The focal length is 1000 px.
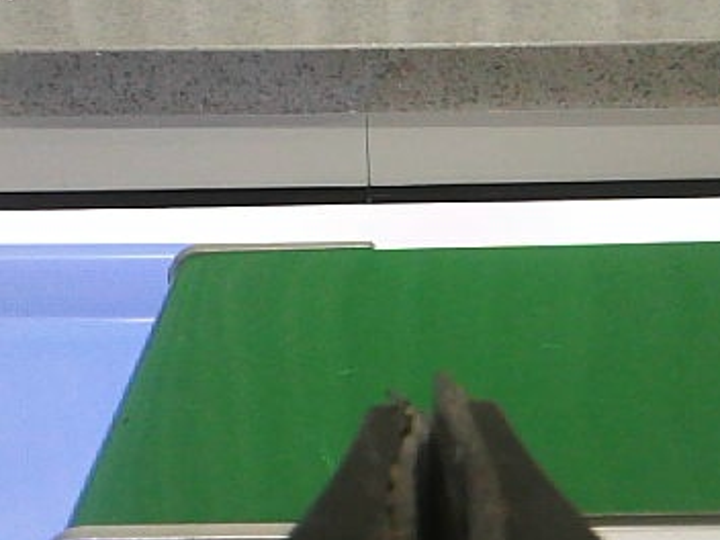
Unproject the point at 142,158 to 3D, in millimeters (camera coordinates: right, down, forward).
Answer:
(-126, -65, 590)

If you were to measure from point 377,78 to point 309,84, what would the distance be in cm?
3.7

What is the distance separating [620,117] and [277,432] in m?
0.333

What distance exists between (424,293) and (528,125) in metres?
0.232

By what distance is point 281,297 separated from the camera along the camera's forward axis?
36.5 cm

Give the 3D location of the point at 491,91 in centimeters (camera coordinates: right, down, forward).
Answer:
(7.3, -9.9, 54.7)

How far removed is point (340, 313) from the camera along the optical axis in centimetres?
35.4

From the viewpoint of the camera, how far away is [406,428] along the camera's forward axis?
110mm

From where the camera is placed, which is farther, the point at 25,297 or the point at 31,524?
the point at 25,297

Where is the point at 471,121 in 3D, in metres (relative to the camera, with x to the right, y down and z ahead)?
(0.063, -0.084, 0.564)

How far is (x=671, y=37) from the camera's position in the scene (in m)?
0.533

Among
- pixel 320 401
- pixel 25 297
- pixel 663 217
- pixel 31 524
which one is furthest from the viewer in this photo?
pixel 663 217

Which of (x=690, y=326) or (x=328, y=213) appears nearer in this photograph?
(x=690, y=326)

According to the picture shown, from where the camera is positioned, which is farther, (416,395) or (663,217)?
(663,217)

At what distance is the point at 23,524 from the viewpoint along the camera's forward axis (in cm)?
36.5

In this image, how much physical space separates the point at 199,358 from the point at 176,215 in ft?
0.841

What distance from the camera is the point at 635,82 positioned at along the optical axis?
0.540 meters

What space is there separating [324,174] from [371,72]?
73mm

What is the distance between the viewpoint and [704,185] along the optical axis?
22.78 inches

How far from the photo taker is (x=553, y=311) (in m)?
0.347

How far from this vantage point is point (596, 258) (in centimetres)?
37.7

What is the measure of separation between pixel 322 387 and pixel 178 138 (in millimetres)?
301

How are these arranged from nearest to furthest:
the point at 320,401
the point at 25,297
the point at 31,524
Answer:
the point at 320,401 < the point at 31,524 < the point at 25,297
